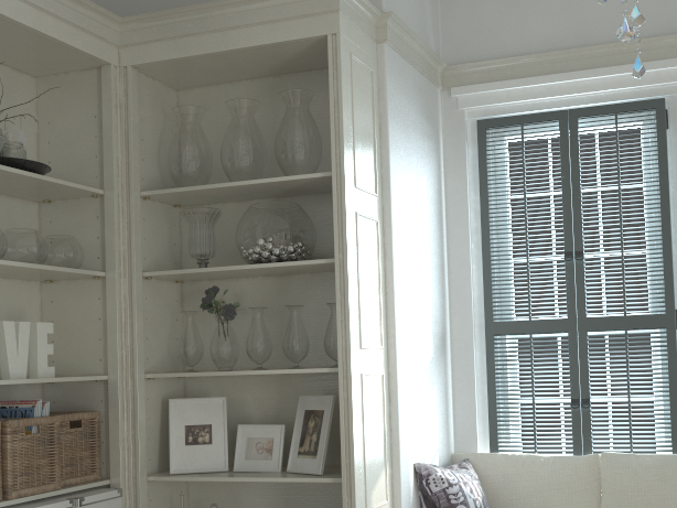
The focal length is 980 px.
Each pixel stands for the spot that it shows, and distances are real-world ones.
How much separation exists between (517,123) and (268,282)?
1.42 m

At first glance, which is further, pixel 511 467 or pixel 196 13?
pixel 511 467

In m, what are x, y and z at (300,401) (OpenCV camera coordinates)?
(-0.15, 0.59, 3.88)

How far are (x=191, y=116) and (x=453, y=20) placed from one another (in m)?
1.45

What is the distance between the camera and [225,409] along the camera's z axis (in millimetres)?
4013

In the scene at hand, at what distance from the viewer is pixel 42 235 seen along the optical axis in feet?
13.4

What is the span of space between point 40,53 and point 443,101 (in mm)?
1879

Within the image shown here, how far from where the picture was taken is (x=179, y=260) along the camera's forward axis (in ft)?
14.0

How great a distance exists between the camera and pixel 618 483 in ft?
13.6

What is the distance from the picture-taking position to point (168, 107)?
14.1 ft

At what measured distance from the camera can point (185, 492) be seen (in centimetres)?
418

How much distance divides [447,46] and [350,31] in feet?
3.71

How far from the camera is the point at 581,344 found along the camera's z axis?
4.37m

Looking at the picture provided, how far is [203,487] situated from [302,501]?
0.47m

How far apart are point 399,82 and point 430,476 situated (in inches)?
65.5

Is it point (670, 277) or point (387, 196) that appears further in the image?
point (670, 277)

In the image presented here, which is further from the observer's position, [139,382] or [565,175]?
[565,175]

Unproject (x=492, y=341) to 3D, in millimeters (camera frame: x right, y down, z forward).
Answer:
(720, 408, 4534)

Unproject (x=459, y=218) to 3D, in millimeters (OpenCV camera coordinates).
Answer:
(579, -168, 4676)

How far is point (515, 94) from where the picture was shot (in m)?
4.62

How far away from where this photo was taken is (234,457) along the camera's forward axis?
4.11 metres
